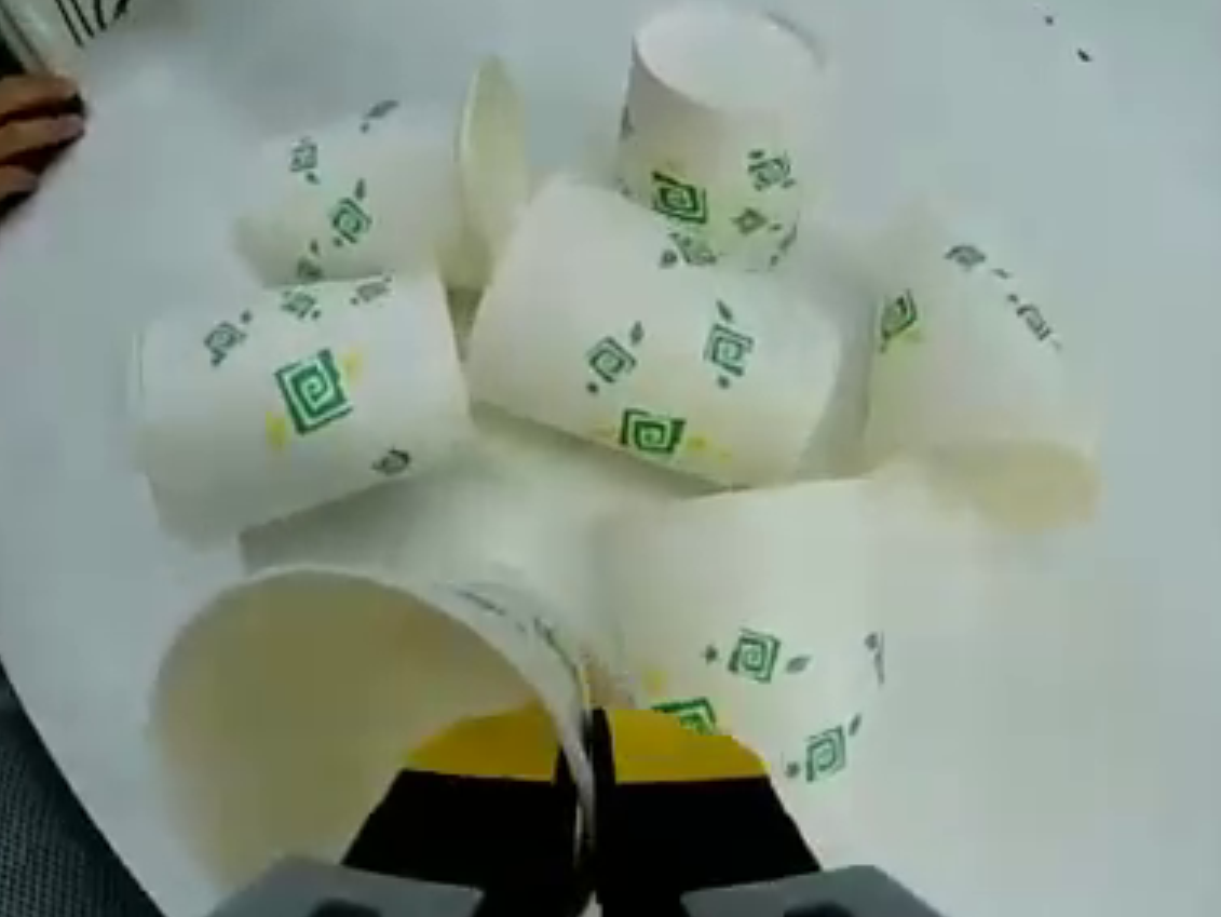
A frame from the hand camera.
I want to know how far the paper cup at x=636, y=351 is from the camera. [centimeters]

Approx. 15.9 cm.

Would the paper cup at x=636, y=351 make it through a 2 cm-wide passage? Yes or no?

No.

